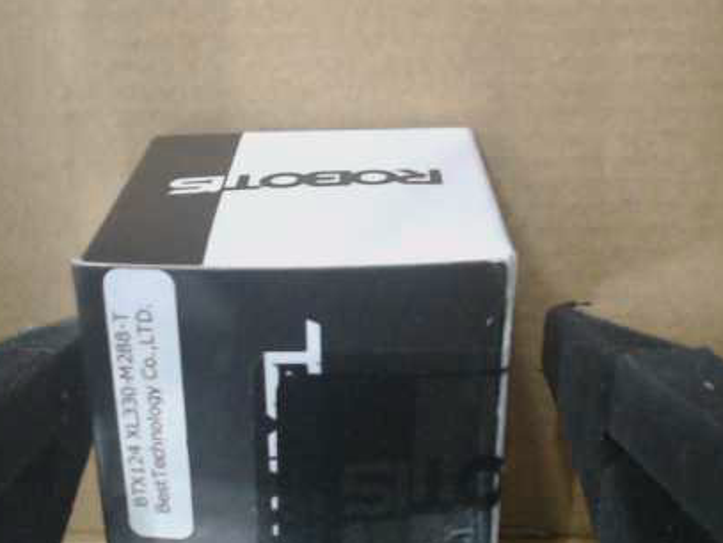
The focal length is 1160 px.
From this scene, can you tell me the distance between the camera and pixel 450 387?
4.95 inches

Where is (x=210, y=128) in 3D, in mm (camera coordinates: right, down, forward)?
(-22, -21, 169)

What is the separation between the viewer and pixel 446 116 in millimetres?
168

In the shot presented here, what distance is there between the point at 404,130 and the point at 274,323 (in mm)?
53

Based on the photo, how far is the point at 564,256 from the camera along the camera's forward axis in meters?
0.176

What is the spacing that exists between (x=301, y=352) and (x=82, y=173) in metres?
0.063

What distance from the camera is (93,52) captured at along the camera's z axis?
164mm

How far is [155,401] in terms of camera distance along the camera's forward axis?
127 millimetres

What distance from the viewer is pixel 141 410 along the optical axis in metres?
0.128

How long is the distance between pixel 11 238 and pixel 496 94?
7.6cm

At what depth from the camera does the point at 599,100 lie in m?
0.167

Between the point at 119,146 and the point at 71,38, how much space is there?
1.7 centimetres

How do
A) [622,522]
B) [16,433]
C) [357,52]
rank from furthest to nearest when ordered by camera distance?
[357,52] > [622,522] > [16,433]

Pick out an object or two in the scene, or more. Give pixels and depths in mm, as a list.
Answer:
- black box (308,460): 129 mm

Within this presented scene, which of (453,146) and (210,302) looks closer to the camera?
(210,302)

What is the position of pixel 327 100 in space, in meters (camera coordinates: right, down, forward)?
(-0.005, -0.025, 0.167)

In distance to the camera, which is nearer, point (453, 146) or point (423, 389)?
point (423, 389)

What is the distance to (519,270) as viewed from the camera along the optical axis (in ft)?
0.580
